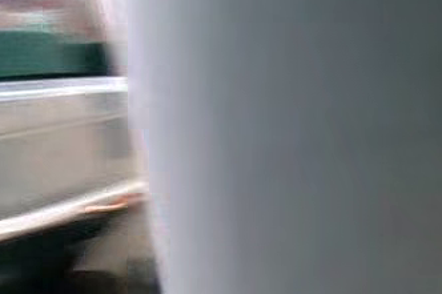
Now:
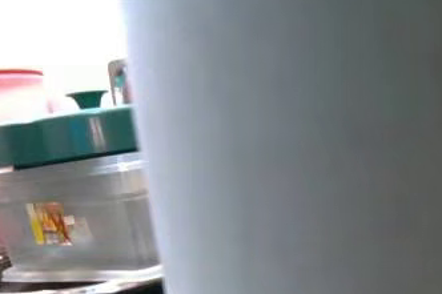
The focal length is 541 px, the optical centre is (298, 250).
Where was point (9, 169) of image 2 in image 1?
out of view
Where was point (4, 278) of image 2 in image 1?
out of view
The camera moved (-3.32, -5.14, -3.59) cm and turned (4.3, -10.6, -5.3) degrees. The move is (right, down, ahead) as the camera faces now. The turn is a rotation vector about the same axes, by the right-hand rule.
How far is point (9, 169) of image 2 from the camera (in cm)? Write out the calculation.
In image 1: out of view, so can't triangulate
Depth by eye ≈ 48.5 cm
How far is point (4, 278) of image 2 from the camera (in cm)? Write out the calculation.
In image 1: out of view, so can't triangulate
Depth by eye ≈ 58.4 cm
